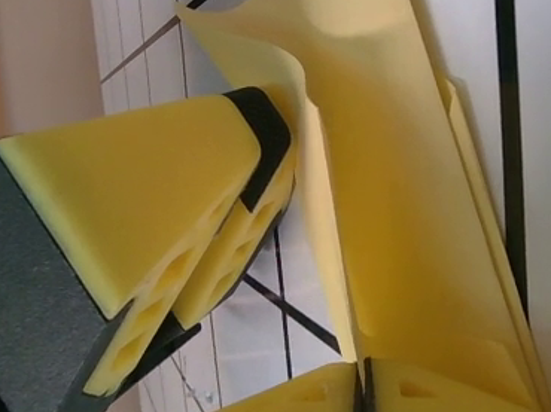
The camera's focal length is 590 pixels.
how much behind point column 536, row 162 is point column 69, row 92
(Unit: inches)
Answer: Close to 23.1 inches.
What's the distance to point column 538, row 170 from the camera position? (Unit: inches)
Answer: I'd say 2.8 inches.
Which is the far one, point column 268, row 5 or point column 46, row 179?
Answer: Point column 268, row 5 is the more distant one.
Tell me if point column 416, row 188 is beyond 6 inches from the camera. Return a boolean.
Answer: false
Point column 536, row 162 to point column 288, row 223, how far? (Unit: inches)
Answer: Around 3.8 inches, point to point.
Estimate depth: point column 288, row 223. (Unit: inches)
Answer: It's roughly 6.4 inches from the lens.
